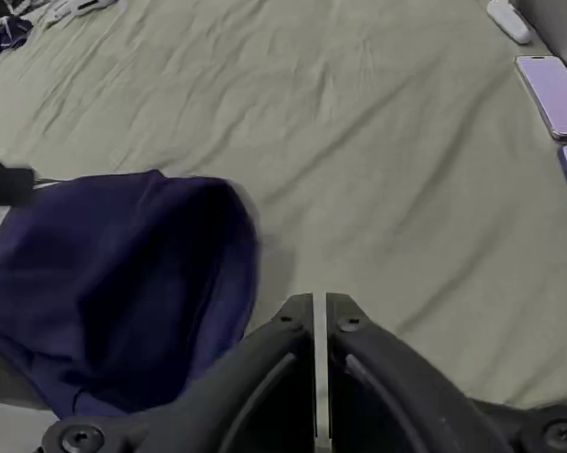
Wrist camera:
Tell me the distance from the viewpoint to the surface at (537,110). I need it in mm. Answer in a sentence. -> The surface at (537,110) is at a depth of 293 mm.
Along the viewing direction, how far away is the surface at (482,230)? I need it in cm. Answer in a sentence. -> Along the camera's viewing axis, the surface at (482,230) is 26 cm out.
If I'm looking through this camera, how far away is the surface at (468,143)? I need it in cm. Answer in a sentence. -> The surface at (468,143) is at a depth of 30 cm.
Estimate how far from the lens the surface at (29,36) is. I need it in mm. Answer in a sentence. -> The camera is separated from the surface at (29,36) by 795 mm.
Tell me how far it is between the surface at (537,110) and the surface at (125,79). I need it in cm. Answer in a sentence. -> The surface at (537,110) and the surface at (125,79) are 59 cm apart.
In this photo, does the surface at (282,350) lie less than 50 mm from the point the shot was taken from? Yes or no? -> no
